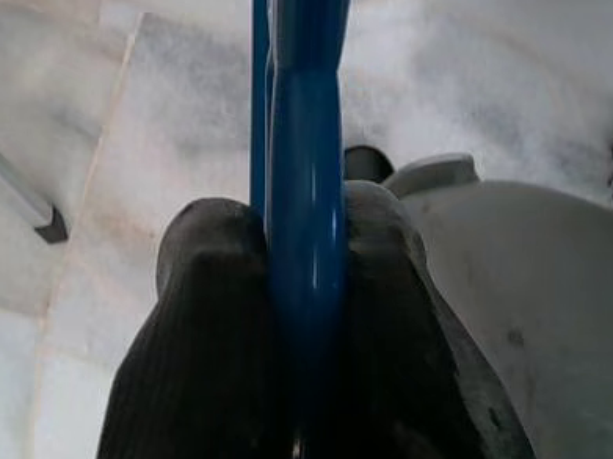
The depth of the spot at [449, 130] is 24.3in.
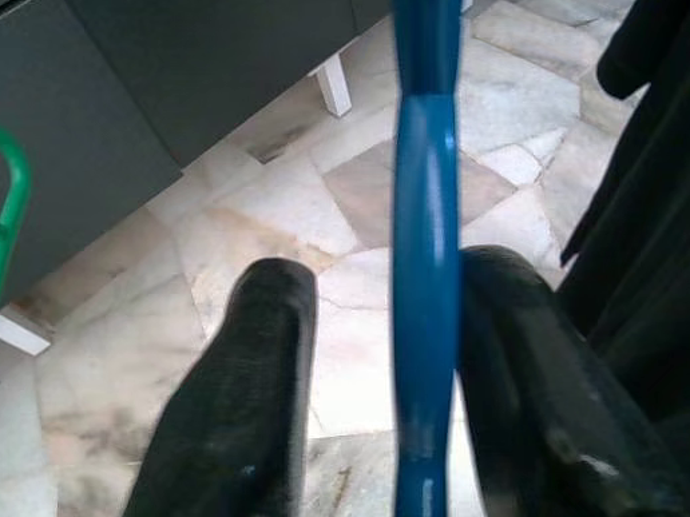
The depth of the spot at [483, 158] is 38.9in.
